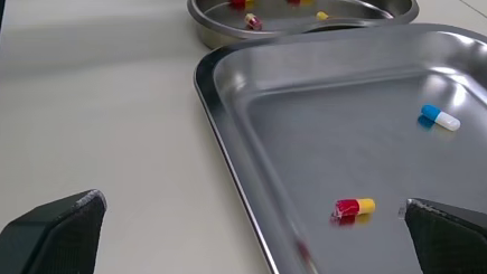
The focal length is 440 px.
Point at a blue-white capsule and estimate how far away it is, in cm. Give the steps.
Position in the image: (430, 112)
Edge pixels: (422, 107), (458, 127)
Size in pixels = √((458 - 422)² + (127 - 107)²) = 41 px
Physical size ≈ 2.4 cm
Depth = focal length · physical size / size in pixels = 440 · 2.4 / 41 = 25.8 cm
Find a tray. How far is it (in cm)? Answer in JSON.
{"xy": [358, 0], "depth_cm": 38.5}
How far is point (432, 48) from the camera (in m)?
0.300
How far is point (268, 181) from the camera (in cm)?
21.8
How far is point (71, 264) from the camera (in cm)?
7.9
